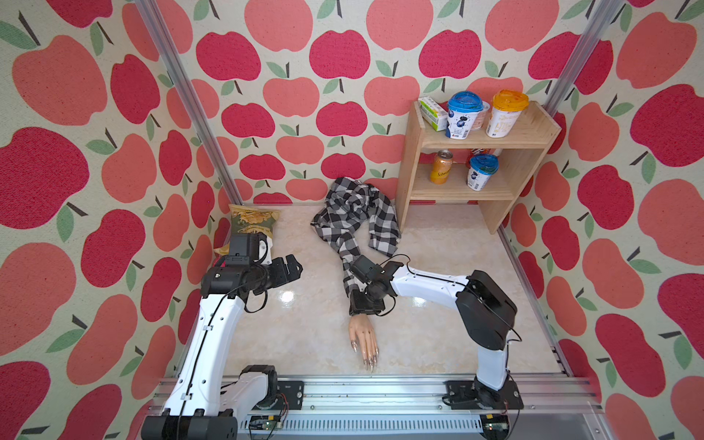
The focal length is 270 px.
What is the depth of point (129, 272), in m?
0.660
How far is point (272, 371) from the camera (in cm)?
68.8
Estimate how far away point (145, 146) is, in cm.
71.0
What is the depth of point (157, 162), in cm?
74.7
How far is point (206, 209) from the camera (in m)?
1.035
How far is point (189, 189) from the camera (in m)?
0.895
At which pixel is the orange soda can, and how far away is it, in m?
(440, 168), 0.942 m
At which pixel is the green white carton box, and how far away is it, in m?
(434, 114), 0.834 m
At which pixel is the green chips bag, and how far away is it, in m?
(244, 219), 1.068 m
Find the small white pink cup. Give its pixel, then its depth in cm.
(477, 123), 83.4 cm
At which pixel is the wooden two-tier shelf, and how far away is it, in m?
(476, 167), 0.918 m
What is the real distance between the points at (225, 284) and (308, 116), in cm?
69.6
